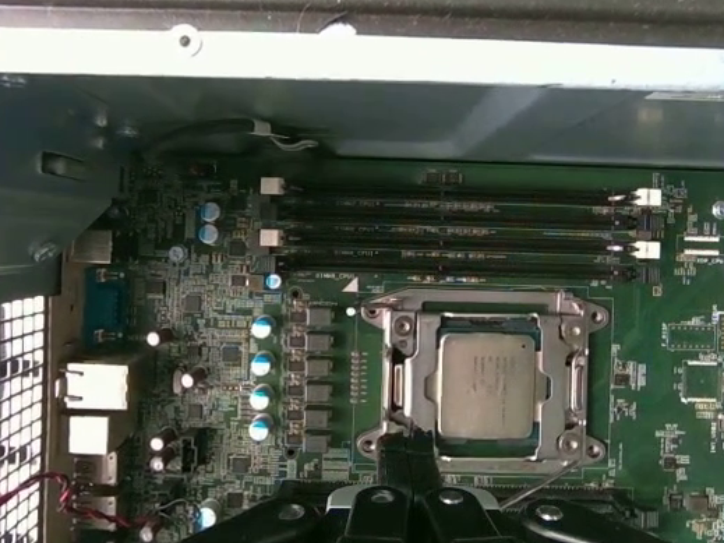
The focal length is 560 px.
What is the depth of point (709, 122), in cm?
15.1
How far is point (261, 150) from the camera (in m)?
0.224
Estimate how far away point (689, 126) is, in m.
0.156
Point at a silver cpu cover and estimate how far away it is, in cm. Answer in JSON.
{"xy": [494, 378], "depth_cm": 22.1}
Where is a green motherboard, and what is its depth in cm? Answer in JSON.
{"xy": [255, 265], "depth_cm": 23.0}
